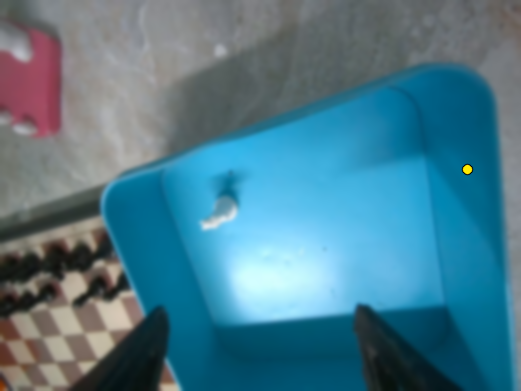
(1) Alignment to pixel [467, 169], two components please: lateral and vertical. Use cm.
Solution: right 9.5 centimeters, up 5.2 centimeters
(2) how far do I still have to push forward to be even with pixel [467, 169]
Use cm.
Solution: 3.1 centimeters
